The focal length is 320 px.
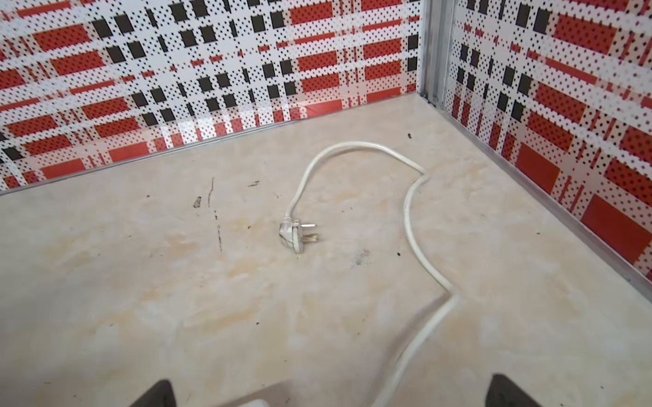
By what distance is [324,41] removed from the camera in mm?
549

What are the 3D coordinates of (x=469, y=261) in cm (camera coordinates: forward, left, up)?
(29.7, -13.6, -5.2)

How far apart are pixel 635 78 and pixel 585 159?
87mm

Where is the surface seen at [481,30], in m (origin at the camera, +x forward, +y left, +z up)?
(0.479, -0.229, 0.237)

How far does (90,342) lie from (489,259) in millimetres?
379

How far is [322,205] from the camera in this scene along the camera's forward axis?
1.260 ft

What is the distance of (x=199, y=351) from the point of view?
0.264 meters

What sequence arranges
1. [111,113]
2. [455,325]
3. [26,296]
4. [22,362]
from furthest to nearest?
[111,113]
[26,296]
[22,362]
[455,325]

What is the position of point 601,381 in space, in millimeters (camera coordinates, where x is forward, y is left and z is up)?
(211, -190, -115)

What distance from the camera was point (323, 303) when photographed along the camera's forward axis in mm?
283

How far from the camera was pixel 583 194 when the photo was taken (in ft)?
1.213

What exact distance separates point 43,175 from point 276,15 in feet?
1.596

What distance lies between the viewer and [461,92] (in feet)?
1.832

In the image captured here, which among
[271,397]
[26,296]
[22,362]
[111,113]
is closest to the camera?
[271,397]

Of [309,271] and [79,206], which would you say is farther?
[79,206]

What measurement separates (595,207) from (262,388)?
39.6 cm

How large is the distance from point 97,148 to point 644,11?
0.740 m

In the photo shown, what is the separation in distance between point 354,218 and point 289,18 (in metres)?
0.347

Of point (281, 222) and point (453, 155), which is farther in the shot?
point (453, 155)

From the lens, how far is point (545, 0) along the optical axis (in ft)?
1.212

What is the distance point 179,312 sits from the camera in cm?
29.5

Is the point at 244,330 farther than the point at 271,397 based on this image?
Yes

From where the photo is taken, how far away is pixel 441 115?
19.87 inches
